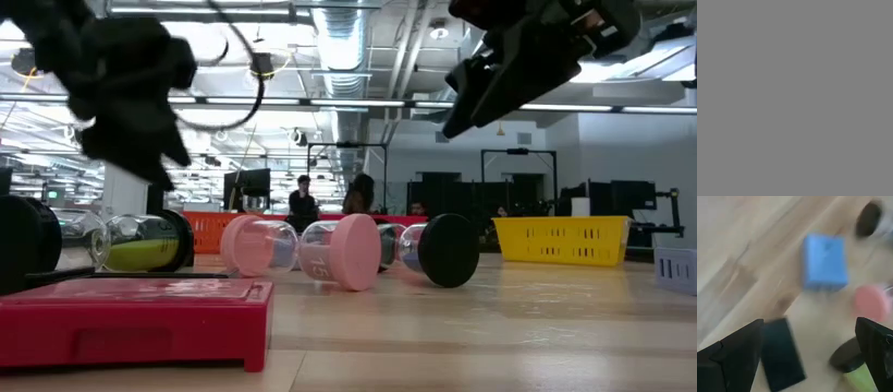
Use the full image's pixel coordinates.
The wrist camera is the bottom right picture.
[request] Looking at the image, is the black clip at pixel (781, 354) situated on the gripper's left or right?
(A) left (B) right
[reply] A
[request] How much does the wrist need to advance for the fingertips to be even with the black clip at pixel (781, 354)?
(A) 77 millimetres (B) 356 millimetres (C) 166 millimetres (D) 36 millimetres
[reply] D
